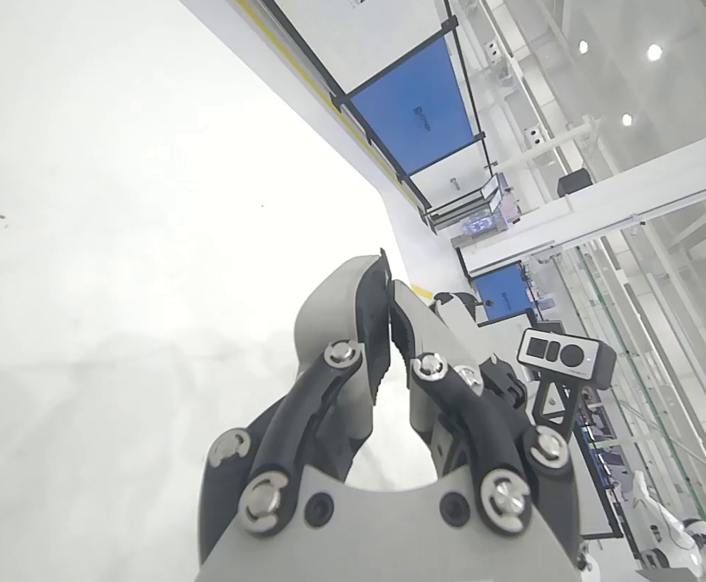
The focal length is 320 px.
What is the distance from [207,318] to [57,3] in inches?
8.65

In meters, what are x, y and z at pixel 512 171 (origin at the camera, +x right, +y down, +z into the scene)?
(2.057, -1.549, 3.761)

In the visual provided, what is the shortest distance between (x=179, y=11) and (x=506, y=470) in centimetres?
42.8

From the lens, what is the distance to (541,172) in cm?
366.6

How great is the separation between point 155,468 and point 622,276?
16.463ft

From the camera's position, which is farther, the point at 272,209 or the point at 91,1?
the point at 272,209

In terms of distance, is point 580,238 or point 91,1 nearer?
point 91,1

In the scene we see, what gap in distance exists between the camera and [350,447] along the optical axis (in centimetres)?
9.8

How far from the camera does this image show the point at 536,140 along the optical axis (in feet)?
11.82

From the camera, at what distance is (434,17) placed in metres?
1.49

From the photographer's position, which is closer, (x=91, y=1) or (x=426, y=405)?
(x=426, y=405)

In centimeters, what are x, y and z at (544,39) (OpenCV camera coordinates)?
(248.9, -327.2, 360.4)

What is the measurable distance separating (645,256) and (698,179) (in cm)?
175.3

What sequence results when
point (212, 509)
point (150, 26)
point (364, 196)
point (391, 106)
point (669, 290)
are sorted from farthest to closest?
point (669, 290) → point (391, 106) → point (364, 196) → point (150, 26) → point (212, 509)

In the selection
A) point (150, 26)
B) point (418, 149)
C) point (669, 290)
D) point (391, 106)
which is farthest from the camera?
point (669, 290)

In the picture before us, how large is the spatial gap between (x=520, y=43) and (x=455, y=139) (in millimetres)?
2692

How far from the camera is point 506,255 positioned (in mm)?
3053

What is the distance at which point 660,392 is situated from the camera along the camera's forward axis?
147.65 inches

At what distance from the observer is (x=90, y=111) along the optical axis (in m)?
0.20

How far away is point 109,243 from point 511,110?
15.612 ft

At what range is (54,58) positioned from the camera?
190mm

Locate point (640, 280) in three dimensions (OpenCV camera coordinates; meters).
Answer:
(3.593, -0.149, 3.666)

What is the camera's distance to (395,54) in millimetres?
1656
